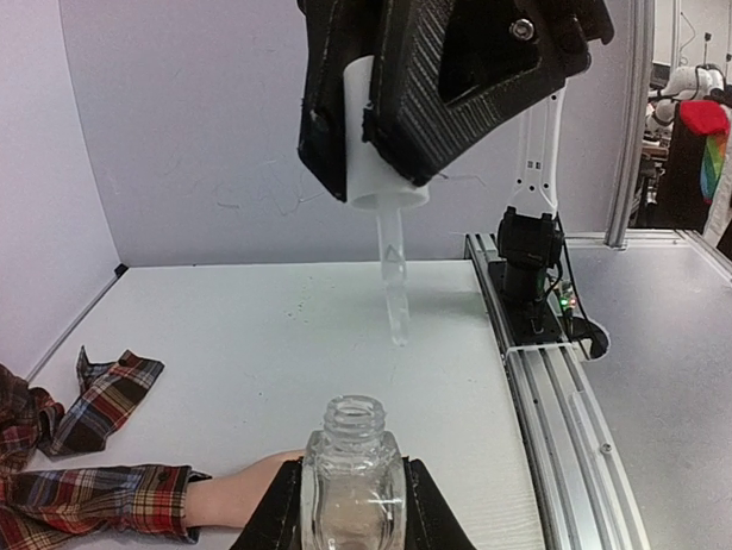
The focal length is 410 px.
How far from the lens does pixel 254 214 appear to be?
73.4 centimetres

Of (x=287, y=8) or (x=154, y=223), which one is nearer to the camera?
(x=287, y=8)

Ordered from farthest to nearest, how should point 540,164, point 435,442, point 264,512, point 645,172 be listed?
point 645,172 > point 540,164 > point 435,442 > point 264,512

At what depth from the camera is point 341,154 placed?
7.9 centimetres

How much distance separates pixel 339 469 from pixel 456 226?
2.220 ft

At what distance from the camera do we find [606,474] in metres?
0.320

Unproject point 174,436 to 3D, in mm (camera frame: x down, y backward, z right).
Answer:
(190, -413, -223)

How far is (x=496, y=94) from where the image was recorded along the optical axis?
86mm

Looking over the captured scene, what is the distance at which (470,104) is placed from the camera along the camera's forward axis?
3.15 inches

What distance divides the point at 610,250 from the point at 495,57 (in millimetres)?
734

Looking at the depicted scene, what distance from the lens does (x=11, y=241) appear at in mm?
486

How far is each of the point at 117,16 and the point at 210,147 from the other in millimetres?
327

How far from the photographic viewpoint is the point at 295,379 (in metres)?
0.493

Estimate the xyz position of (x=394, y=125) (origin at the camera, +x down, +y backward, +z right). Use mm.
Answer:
(-25, -65, 5)

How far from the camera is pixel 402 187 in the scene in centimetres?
7.1

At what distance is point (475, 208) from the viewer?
0.704 metres

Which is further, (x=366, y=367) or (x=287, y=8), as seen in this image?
(x=287, y=8)

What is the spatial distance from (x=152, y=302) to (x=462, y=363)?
1.743ft

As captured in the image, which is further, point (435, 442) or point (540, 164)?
point (540, 164)

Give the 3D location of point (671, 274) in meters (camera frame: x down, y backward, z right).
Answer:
(0.001, -0.604, 0.566)

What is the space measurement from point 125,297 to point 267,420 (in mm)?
438

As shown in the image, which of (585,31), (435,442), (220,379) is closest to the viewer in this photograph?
(585,31)

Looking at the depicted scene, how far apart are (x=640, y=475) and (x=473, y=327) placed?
0.993ft
